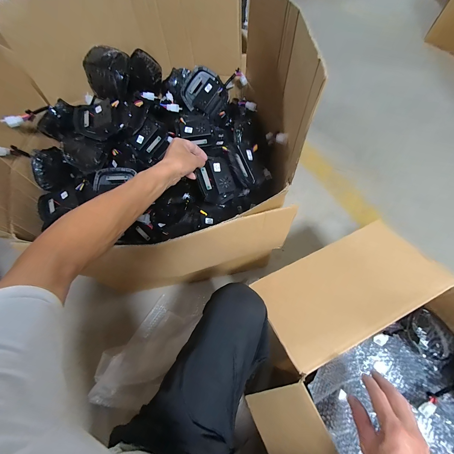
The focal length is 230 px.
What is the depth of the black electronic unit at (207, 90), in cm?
70.5
